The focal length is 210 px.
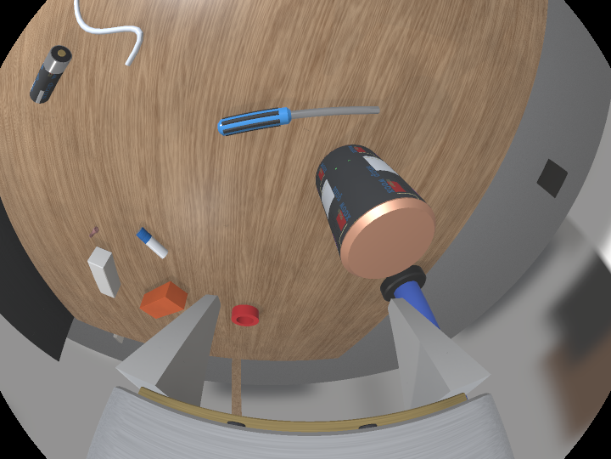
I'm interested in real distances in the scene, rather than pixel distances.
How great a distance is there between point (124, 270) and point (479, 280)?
286.5 cm

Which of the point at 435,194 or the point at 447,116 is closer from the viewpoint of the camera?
the point at 447,116

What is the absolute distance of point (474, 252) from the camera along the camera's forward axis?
4.778 feet

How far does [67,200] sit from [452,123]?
52.2cm

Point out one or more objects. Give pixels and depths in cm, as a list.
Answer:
- can [372, 213]: 11.9 cm
- screwdriver [282, 117]: 16.1 cm
- battery [152, 242]: 22.8 cm
- block [164, 300]: 27.4 cm

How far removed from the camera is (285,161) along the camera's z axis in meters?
0.202

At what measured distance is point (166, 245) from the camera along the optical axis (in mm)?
248

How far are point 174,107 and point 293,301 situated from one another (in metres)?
0.332

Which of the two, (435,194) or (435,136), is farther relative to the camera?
(435,194)

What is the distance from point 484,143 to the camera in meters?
0.203

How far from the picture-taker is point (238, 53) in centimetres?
13.1

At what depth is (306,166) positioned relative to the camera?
0.209m

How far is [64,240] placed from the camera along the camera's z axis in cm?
20.7

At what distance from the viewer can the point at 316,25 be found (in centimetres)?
12.2

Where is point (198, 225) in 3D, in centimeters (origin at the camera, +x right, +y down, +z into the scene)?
(-12.9, -0.5, 23.6)

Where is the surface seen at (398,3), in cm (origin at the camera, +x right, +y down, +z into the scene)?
(8.5, -20.6, 10.4)

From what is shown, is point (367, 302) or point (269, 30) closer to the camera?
point (269, 30)

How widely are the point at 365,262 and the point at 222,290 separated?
0.260 meters
